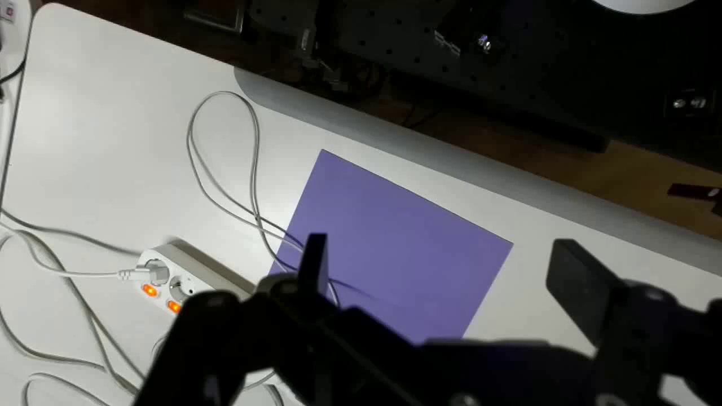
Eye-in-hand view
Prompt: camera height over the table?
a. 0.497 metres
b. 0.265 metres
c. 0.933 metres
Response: a. 0.497 metres

